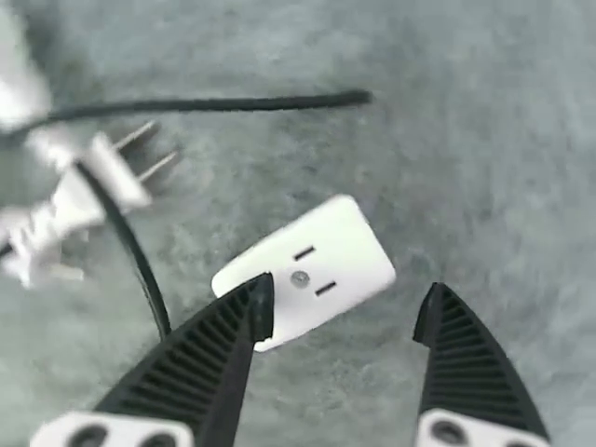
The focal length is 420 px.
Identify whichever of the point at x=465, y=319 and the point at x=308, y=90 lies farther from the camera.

point at x=308, y=90

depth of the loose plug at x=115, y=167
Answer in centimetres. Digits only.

12.4

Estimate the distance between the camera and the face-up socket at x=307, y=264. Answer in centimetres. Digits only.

12.2

